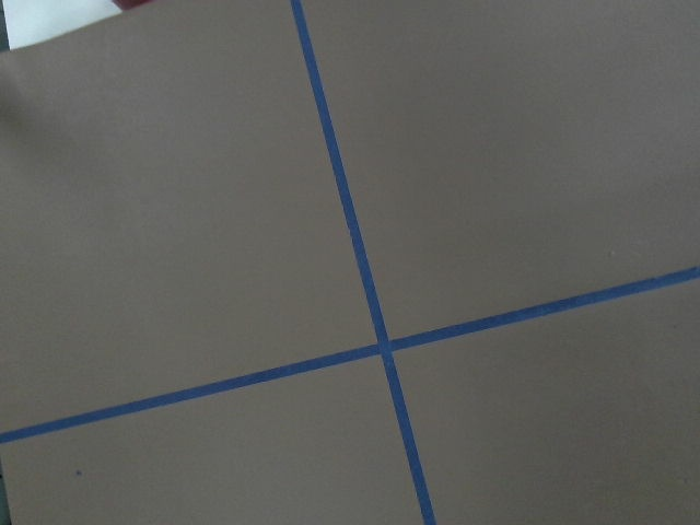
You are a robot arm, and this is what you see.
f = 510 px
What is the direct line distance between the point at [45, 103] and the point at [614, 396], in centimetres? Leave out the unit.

60.8

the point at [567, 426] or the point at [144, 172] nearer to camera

point at [567, 426]

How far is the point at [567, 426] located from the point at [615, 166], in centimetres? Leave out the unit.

22.3

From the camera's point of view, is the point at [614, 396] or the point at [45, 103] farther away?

point at [45, 103]

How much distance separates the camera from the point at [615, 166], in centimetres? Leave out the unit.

43.4

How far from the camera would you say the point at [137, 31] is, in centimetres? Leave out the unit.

51.4

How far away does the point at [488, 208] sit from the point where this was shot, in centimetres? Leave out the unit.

44.7

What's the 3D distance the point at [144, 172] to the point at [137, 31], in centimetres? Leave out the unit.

14.8

